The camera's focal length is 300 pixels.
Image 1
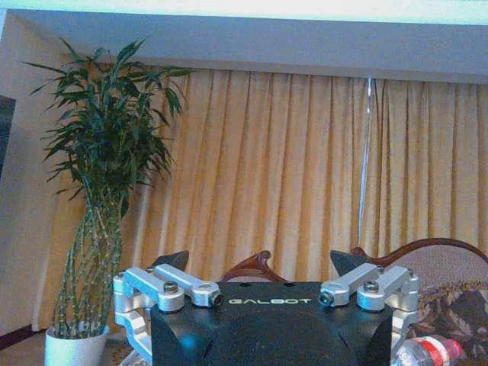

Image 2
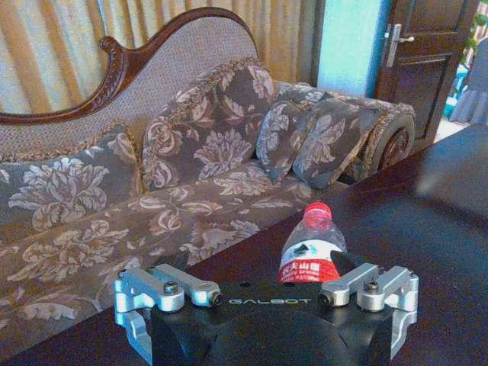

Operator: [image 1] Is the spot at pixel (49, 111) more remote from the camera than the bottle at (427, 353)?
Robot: yes
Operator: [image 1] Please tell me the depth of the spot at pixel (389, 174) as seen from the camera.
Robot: 2.40m
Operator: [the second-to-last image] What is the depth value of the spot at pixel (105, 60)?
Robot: 2.44m
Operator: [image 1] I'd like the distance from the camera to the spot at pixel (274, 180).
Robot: 2.42m
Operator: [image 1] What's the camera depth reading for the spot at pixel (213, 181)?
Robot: 2.46m
